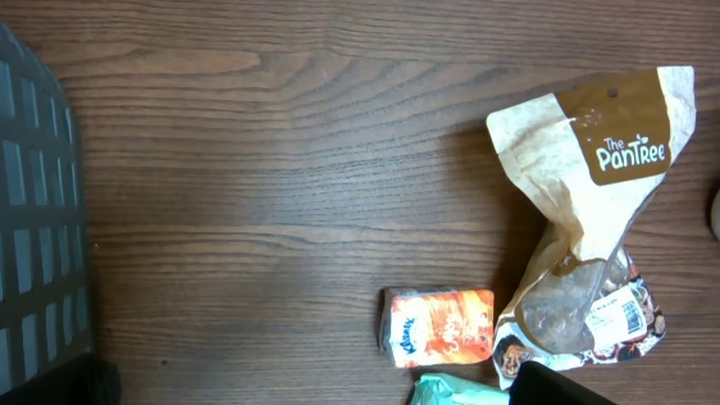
[request] How far should the hand move laterally to line up with the snack bag near (589, 141)?
(A) left 167 mm (B) right 167 mm
[reply] B
[request] Could you estimate how far the white barcode label near (615, 322) is from the fingertips of the gripper?
(A) 141 mm (B) 64 mm (C) 308 mm
[reply] C
[request] How far must the end effector move forward until its tips are level with the snack bag near (589, 141)?
(A) 103 mm (B) 176 mm (C) 60 mm
[reply] B
[request] on the wrist cam picture how far up or down is the snack bag near (589, 141) from where the fingers aim
A rough figure will do.
[reply] Up 12 mm
